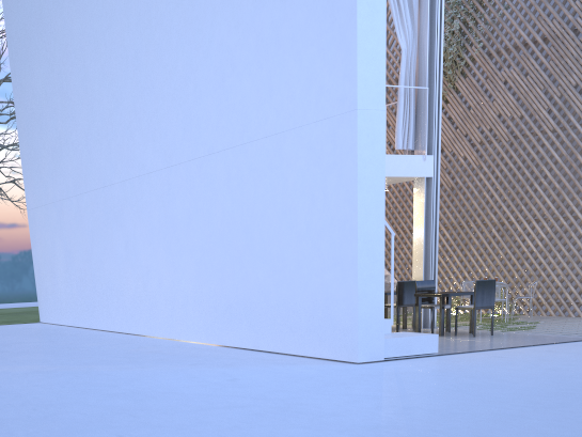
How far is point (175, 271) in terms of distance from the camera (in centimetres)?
791

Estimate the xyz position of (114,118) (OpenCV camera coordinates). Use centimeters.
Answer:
(-162, -85, 901)

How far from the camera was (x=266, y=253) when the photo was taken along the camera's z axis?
21.2ft

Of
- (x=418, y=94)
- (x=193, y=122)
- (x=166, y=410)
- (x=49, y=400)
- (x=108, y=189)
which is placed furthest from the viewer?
(x=108, y=189)

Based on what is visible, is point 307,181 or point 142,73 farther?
point 142,73

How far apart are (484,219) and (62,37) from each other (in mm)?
4685

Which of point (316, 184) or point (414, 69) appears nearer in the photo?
point (316, 184)

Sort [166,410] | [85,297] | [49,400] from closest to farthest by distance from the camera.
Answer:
1. [166,410]
2. [49,400]
3. [85,297]

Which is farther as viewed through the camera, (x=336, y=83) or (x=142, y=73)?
(x=142, y=73)

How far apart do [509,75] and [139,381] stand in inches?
237

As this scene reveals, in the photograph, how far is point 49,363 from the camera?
6.27 m

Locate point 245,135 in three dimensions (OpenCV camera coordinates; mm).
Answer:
(-319, -524, 6726)

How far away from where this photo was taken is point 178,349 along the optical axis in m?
7.00

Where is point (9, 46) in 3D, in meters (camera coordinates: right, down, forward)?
(-3.42, -1.93, 12.15)

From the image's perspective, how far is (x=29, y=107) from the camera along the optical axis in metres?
11.6

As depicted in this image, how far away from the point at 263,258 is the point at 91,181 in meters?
3.76

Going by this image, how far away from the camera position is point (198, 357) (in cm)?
632

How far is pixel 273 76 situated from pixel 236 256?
48.9 inches

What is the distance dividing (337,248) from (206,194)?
190 centimetres

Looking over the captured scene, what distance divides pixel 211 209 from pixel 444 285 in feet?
13.0

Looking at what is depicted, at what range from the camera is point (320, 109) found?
231 inches

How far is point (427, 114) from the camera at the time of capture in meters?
8.10

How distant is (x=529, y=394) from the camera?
156 inches
